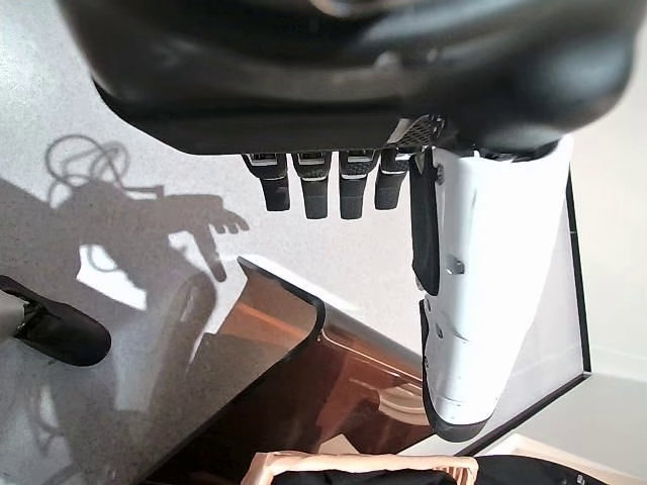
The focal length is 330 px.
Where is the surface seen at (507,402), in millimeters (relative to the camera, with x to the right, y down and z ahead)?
(448, 430, 854)

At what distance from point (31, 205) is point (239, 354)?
32.8cm

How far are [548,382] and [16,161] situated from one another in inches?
50.22

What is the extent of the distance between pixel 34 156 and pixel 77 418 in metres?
0.324

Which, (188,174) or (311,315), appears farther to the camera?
(188,174)

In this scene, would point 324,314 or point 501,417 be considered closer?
point 324,314

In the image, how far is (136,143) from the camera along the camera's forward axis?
44.8cm

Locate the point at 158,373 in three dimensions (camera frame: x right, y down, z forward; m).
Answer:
(-0.244, 0.184, 0.442)

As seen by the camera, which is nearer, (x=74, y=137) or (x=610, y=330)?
(x=74, y=137)

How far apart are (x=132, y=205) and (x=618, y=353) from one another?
133.0cm

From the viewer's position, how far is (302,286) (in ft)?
1.879

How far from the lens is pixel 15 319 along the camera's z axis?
13.20 inches

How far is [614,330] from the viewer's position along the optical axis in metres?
1.001

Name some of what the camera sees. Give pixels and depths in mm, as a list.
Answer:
- brown box (272, 384): 290 mm

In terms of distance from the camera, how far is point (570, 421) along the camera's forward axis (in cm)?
81.6

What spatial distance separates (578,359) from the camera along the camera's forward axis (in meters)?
1.068

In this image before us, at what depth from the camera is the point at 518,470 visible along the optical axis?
0.403 metres

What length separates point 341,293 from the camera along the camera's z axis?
2.014 ft
